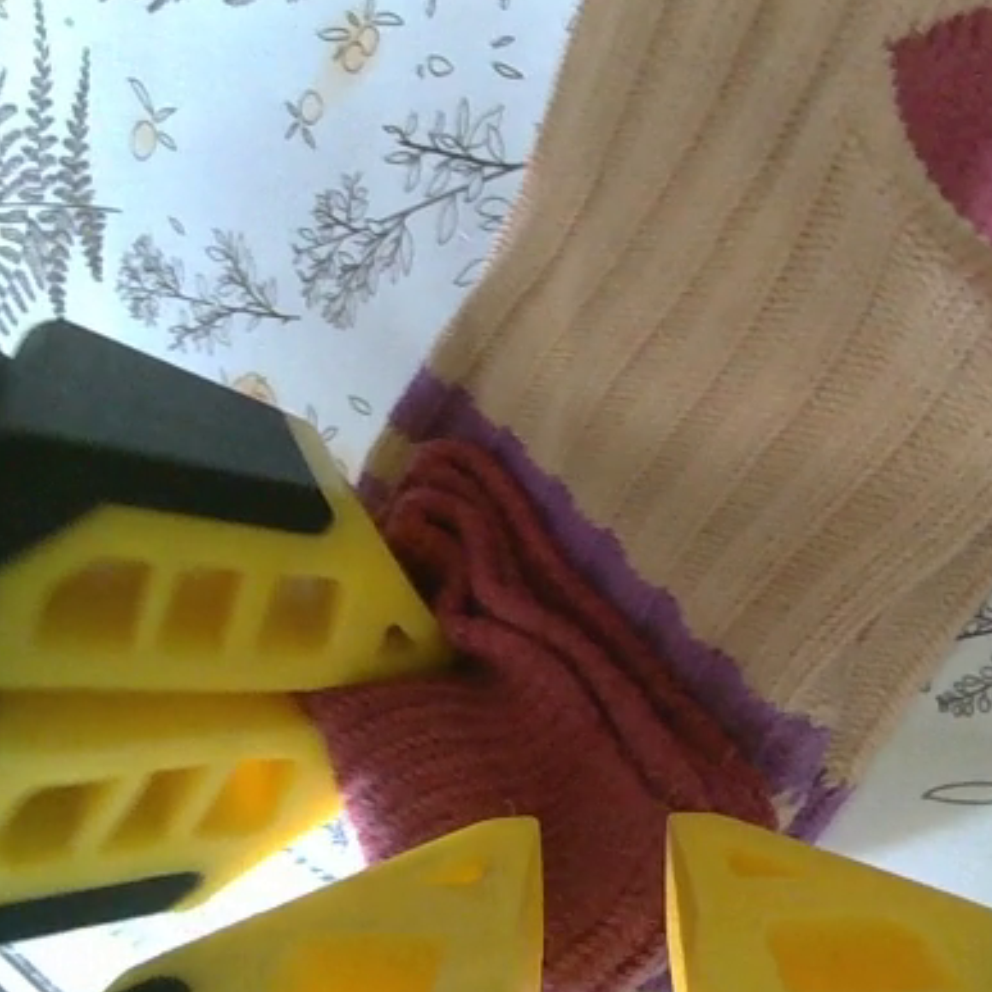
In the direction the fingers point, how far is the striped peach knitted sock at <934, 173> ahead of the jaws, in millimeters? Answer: 33 millimeters
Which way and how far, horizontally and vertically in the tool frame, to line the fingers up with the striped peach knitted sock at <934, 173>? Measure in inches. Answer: 1.3 inches right and 2.3 inches up
